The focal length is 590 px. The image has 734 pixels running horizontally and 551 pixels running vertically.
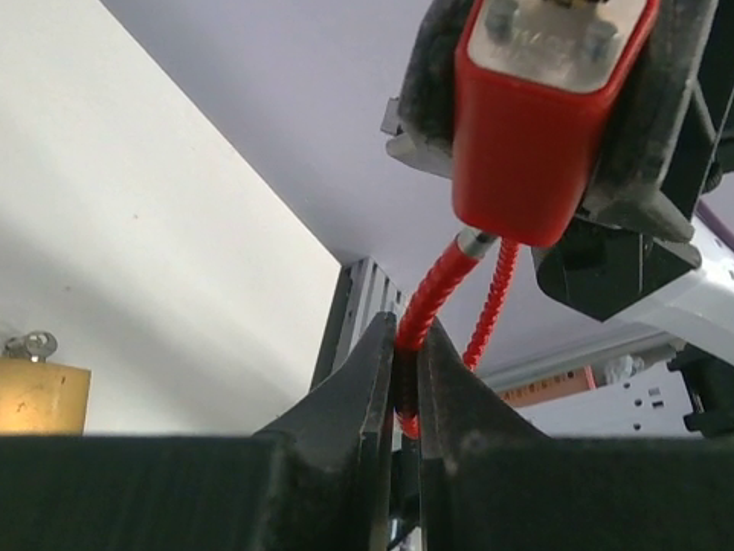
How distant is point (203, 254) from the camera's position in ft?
1.843

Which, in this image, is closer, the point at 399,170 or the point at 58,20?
the point at 58,20

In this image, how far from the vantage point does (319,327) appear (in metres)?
0.672

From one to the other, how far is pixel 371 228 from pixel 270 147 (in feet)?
0.548

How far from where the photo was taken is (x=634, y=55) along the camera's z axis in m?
0.060

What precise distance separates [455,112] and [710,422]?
16.95 inches

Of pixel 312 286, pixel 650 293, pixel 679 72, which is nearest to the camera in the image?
pixel 679 72

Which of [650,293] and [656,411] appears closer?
[650,293]

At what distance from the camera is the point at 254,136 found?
708mm

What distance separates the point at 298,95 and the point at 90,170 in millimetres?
256

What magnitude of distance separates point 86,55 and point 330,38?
0.759 ft

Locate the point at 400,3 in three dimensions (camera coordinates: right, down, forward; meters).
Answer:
(0.034, -0.272, 0.581)

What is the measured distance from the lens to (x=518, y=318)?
33.82 inches

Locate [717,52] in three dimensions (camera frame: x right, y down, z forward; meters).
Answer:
(0.077, -0.049, 0.121)

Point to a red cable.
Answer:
(438,290)

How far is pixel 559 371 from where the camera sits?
880 mm

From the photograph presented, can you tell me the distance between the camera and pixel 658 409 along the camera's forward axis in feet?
1.429

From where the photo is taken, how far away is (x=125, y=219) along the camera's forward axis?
501 mm
